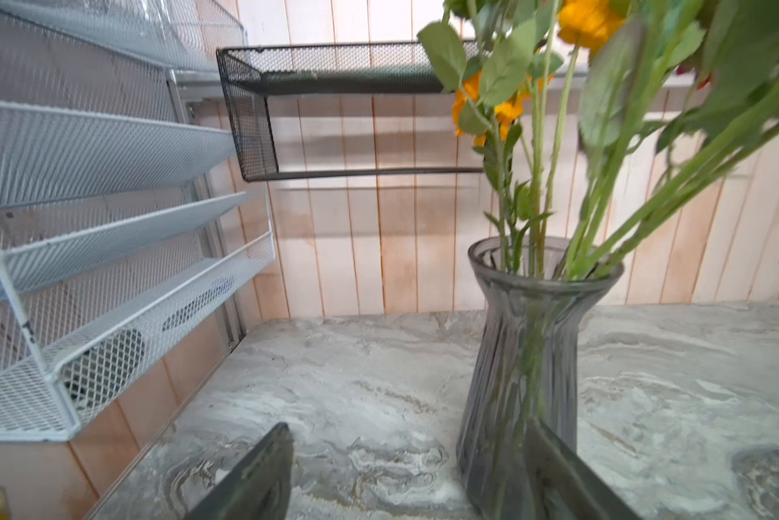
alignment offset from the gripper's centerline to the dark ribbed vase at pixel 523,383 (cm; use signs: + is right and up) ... 7.9, -6.9
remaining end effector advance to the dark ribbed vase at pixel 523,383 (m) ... 0.081
